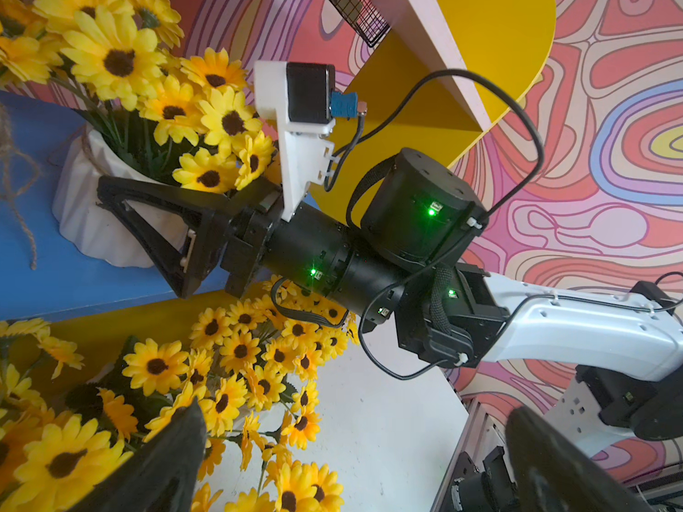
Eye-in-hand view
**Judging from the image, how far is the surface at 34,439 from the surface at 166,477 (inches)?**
About 5.7 in apart.

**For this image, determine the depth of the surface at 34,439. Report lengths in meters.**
Its depth is about 0.164 m.

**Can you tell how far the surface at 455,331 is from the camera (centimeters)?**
I'd say 23.6 cm.

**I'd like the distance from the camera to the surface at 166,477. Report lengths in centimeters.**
7.9 cm or so.

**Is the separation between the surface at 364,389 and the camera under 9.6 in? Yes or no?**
no

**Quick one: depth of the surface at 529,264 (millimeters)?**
Roughly 711 mm.

